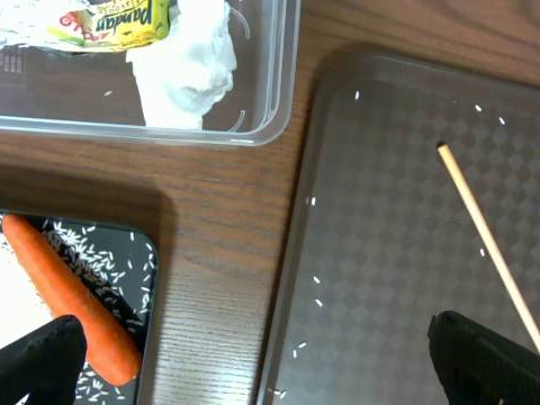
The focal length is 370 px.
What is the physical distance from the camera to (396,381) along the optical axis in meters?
0.294

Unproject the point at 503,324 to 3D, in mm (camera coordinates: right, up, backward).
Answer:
(192, -100, -304)

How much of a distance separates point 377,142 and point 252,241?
0.123m

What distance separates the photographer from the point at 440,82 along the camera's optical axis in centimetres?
29.1

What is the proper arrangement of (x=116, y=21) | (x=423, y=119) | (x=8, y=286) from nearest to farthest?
(x=116, y=21)
(x=8, y=286)
(x=423, y=119)

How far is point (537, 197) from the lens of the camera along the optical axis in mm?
305

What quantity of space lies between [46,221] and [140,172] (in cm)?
7.4

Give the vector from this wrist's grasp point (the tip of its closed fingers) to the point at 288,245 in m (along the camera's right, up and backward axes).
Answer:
(0.018, 0.001, -0.185)

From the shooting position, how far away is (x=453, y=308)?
0.298 m

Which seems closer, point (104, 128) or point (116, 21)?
point (116, 21)

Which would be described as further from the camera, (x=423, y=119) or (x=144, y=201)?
(x=423, y=119)

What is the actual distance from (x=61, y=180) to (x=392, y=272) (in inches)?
10.23

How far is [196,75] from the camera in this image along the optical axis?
0.816 feet

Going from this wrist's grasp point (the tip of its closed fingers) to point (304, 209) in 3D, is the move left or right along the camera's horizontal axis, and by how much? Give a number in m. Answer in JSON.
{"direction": "right", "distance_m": 0.030}

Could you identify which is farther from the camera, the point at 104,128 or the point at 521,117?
the point at 521,117

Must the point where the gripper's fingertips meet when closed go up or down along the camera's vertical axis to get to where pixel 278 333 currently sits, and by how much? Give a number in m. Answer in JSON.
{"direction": "down", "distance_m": 0.067}

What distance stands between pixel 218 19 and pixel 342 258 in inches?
7.67

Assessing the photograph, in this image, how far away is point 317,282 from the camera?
0.930 ft

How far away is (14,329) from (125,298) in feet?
0.263

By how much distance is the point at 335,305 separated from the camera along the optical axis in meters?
0.286

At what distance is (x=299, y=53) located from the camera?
0.280m

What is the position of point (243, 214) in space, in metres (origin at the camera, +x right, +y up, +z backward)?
(-0.020, -0.009, -0.278)

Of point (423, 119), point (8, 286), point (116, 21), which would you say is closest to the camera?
point (116, 21)

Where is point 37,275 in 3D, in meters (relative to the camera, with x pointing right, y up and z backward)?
(-0.156, -0.049, -0.238)

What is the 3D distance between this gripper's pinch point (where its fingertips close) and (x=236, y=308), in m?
0.192

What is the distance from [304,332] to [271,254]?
65 millimetres

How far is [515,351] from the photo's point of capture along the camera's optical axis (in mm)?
72
